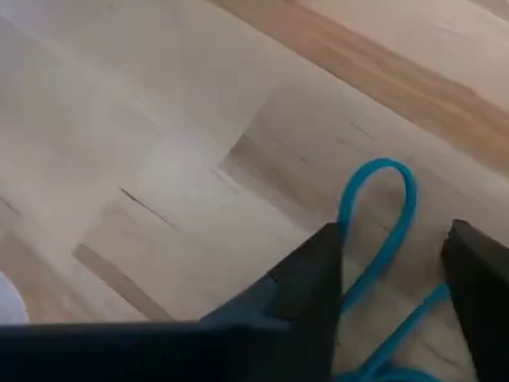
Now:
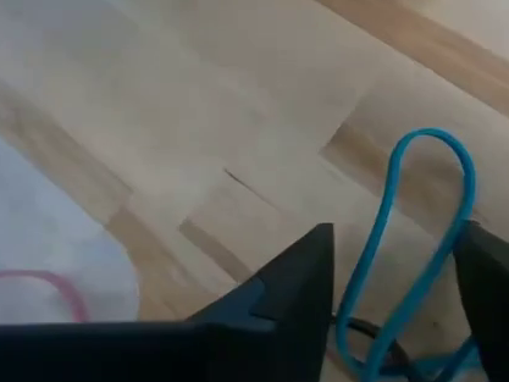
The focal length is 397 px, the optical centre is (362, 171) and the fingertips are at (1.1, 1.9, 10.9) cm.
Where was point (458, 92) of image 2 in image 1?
[362, 97]
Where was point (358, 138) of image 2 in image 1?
[259, 150]
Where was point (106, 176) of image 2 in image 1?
out of view
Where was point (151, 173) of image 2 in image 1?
[41, 194]
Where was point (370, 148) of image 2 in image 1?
[273, 160]
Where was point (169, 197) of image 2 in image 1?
[59, 218]
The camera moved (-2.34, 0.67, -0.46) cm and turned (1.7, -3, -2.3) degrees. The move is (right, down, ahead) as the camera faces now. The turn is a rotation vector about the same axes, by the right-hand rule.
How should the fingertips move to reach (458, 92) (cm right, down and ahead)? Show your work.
Same point in image 1: (362, 97)
Lens distortion: small
With the camera's turn undone = (362, 97) rotated by (-1.7, 3, 2.3) degrees = (385, 109)
Shift in x = 385 - 458 = -73 px
Pixels from centre = 385 - 362 = 23 px
Depth = (focal length * move right - pixels from centre * move ahead) / shift = (397 * (-2.34) - 23 * (-0.46)) / (-73) = (-928.98 - (-10.58)) / (-73) = -918.4 / (-73) = 12.6 cm
Right of the camera = (x - centre x) * depth / focal length = (458 - 362) * 12.6 / 397 = 3.0 cm
Down from the camera = (y - centre y) * depth / focal length = (92 - 171) * 12.6 / 397 = -2.5 cm
From the fingertips = (right, down, depth) - fingertips = (3.0, -2.5, 12.6) - (1.1, 1.9, 10.9) = (1.9, -4.4, 1.7) cm
Would the fingertips close on that exact spot? no
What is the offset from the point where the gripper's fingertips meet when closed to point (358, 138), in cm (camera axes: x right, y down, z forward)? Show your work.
Same point in image 1: (259, 150)
Lens distortion: small
With the camera's turn undone = (259, 150) rotated by (-1.7, 3, 2.3) degrees = (282, 158)
Shift in x = 282 - 358 = -76 px
Pixels from centre = 282 - 362 = -80 px
Depth = (focal length * move right - pixels from centre * move ahead) / shift = (397 * (-2.34) - (-80) * (-0.46)) / (-76) = (-928.98 - 36.8) / (-76) = -965.78 / (-76) = 12.7 cm
Right of the camera = (x - centre x) * depth / focal length = (358 - 362) * 12.7 / 397 = -0.1 cm
Down from the camera = (y - centre y) * depth / focal length = (138 - 171) * 12.7 / 397 = -1.1 cm
From the fingertips = (right, down, depth) - fingertips = (-0.1, -1.1, 12.7) - (1.1, 1.9, 10.9) = (-1.2, -3.0, 1.8) cm
Would the fingertips close on that exact spot? no
